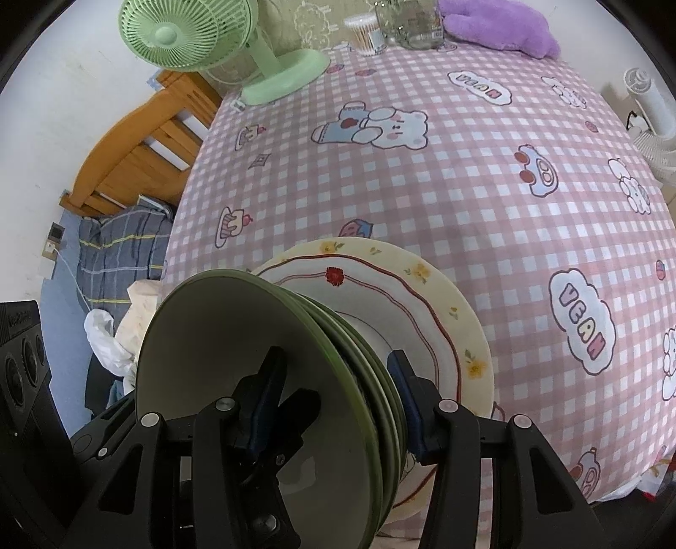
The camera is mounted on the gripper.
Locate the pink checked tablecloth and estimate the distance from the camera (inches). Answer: column 464, row 178, 7.8 inches
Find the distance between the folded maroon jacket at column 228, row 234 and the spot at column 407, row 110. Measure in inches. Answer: I'd need a view that shows the folded maroon jacket, and this one doesn't.
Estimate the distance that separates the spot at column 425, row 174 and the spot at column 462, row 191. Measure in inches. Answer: 1.5 inches
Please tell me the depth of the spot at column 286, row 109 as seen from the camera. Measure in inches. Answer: 12.1 inches
